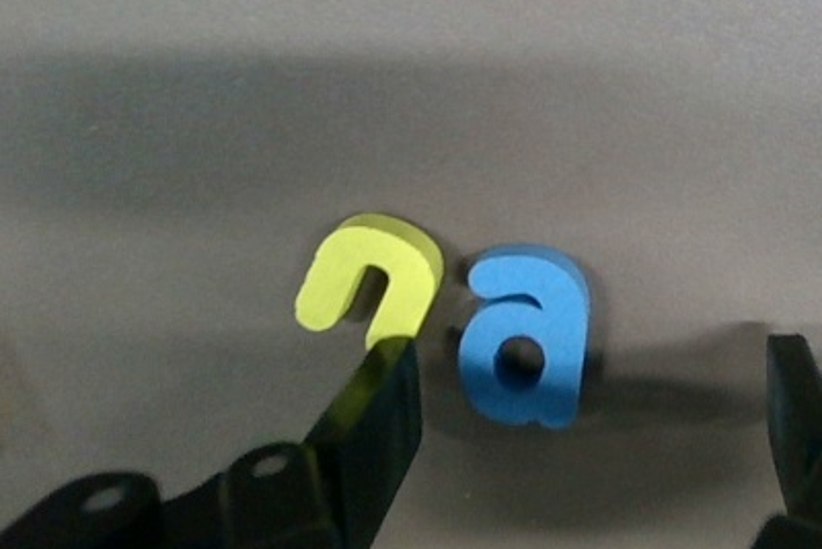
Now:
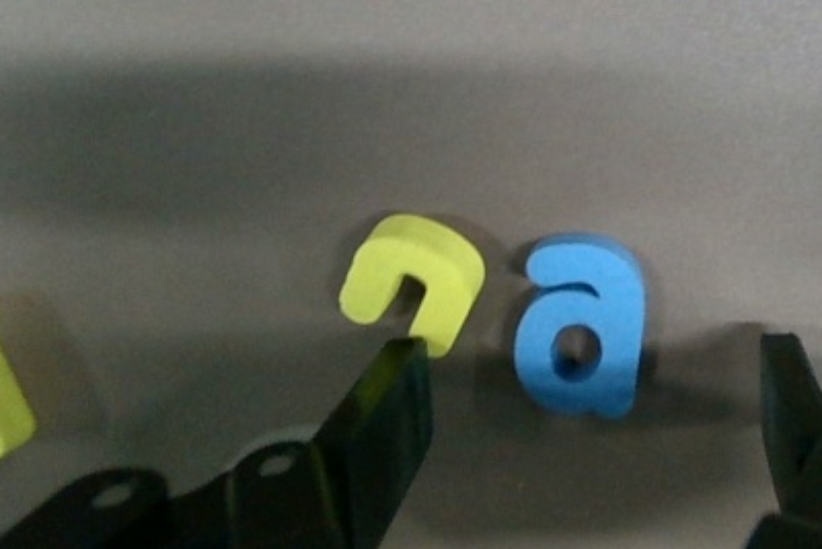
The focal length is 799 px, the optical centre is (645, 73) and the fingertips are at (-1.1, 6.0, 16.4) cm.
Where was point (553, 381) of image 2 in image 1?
[498, 391]
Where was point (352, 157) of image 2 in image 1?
[321, 152]
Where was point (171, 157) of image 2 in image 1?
[151, 150]
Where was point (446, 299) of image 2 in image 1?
[408, 298]
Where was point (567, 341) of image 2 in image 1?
[511, 352]
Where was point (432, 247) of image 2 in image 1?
[399, 238]
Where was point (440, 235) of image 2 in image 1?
[406, 230]
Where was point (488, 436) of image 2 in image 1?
[443, 444]
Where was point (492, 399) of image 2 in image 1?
[442, 409]
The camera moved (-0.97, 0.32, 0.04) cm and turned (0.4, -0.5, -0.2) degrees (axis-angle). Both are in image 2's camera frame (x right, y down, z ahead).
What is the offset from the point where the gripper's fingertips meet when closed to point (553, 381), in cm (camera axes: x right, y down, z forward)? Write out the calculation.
Match in image 1: (498, 391)
Lens distortion: small
Without the rotation = (498, 391) rotated by (-0.4, 0.5, 0.2) degrees = (504, 396)
Parallax in x = 504 − 553 = -49 px
Pixels from centre = 504 − 645 = -141 px
Depth = (focal length × move right − pixels from centre × move ahead) / parallax = (799 × (-0.97) − (-141) × 0.04) / (-49) = (-775.03 − (-5.64)) / (-49) = -769.39 / (-49) = 15.7 cm
Right of the camera = (x − centre x) × depth / focal length = (553 − 645) × 15.7 / 799 = -1.8 cm
Down from the camera = (y − centre y) × depth / focal length = (381 − 73) × 15.7 / 799 = 6.1 cm
Offset = (right, down, depth) − fingertips = (-1.8, 6.1, 15.7) − (-1.1, 6.0, 16.4) = (-0.7, 0.1, -0.7) cm
Between the fingers? yes
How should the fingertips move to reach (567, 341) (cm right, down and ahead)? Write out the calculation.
Match in image 1: (511, 352)
Lens distortion: small
Without the rotation = (511, 352) rotated by (-0.4, 0.5, 0.2) degrees = (517, 357)
Parallax in x = 517 − 567 = -50 px
Pixels from centre = 517 − 645 = -128 px
Depth = (focal length × move right − pixels from centre × move ahead) / parallax = (799 × (-0.97) − (-128) × 0.04) / (-50) = (-775.03 − (-5.12)) / (-50) = -769.91 / (-50) = 15.4 cm
Right of the camera = (x − centre x) × depth / focal length = (567 − 645) × 15.4 / 799 = -1.5 cm
Down from the camera = (y − centre y) × depth / focal length = (341 − 73) × 15.4 / 799 = 5.2 cm
Offset = (right, down, depth) − fingertips = (-1.5, 5.2, 15.4) − (-1.1, 6.0, 16.4) = (-0.4, -0.8, -1.0) cm
Between the fingers? yes
